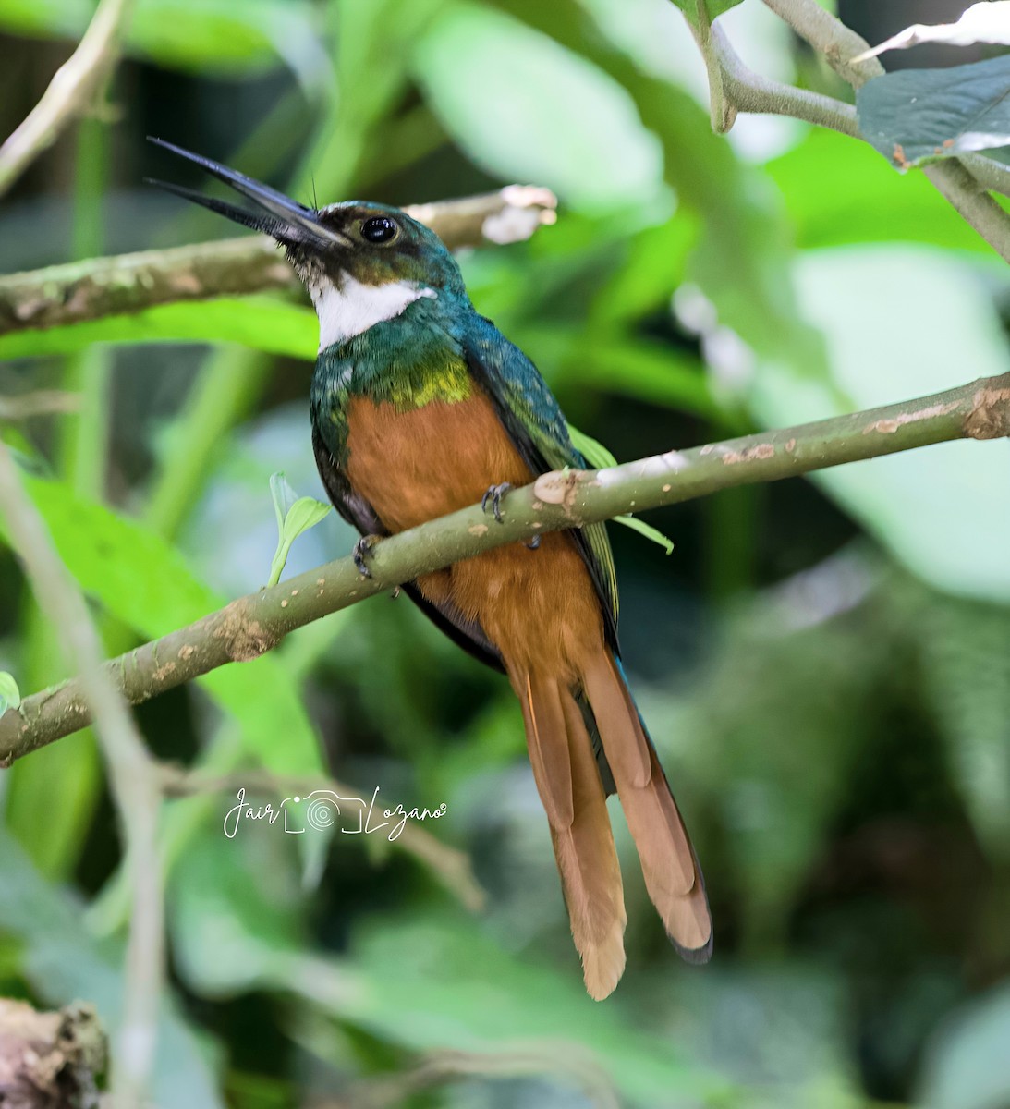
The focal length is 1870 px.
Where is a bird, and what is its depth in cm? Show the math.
Position in the image: (511, 598)
Edges: (172, 145), (684, 957)
Size in the image = √((684 - 172)² + (957 - 145)²) = 960 px
Physical size ≈ 25.4 cm
Depth = focal length · physical size / size in the image = 1870 · 25.4 / 960 = 49.5 cm
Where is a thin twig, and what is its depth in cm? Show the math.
Position in the image: (306, 786)
Edges: (162, 763), (486, 894)
Size in the image = √((486 - 162)² + (894 - 763)²) = 349 px
Physical size ≈ 8.2 cm
Depth = focal length · physical size / size in the image = 1870 · 8.2 / 349 = 43.9 cm
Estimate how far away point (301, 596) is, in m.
0.377
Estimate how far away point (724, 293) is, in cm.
57.9
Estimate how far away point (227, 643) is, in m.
0.376
